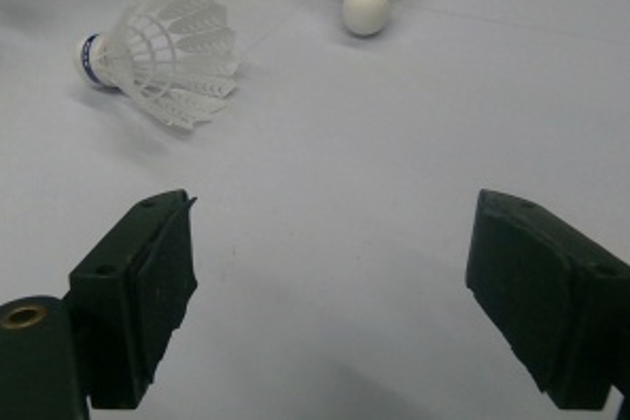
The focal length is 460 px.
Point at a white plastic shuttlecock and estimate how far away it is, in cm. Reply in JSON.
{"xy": [177, 37], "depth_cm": 20.1}
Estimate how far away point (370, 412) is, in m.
0.12
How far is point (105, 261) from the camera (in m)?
0.07
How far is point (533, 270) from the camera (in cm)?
7.4
